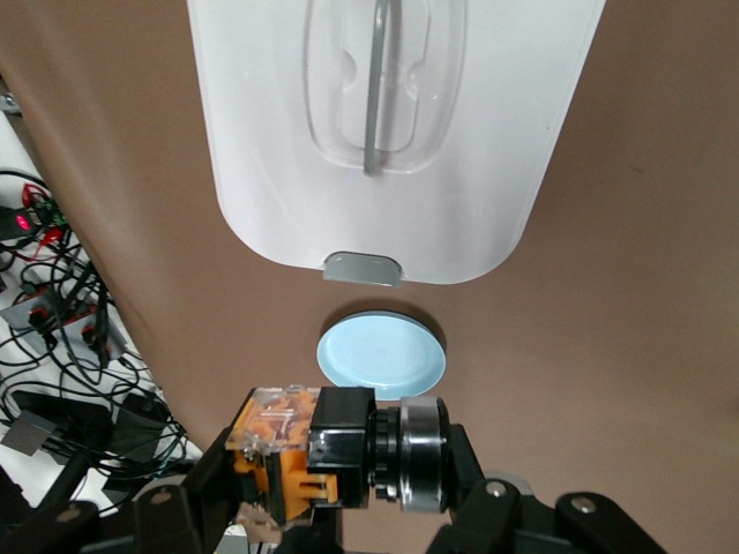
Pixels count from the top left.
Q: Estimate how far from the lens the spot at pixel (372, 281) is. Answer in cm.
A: 37.5 centimetres
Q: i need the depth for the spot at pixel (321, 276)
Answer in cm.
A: 58.8 centimetres
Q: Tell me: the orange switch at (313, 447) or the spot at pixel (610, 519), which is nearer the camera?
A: the spot at pixel (610, 519)
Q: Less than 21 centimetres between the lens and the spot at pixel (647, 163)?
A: no
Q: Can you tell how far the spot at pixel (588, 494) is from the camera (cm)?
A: 11.1 centimetres
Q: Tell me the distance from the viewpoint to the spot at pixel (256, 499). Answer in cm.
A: 13.0 centimetres
